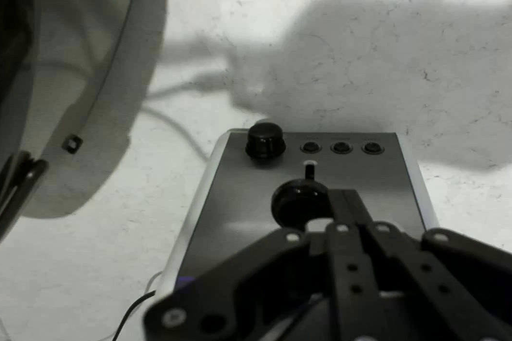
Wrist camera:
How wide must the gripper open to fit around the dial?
1.0 in or so.

